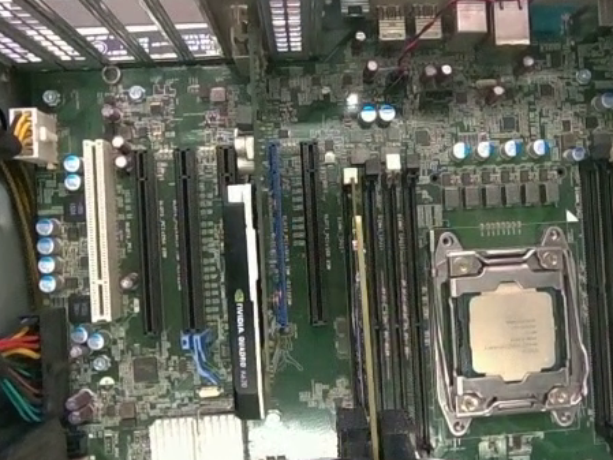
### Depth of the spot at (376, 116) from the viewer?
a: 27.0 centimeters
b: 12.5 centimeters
a

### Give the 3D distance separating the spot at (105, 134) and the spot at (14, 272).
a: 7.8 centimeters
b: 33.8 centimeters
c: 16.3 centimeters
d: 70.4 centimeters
a

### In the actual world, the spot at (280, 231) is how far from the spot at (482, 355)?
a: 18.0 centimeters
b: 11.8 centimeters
b

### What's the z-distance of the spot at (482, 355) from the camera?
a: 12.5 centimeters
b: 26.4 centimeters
b

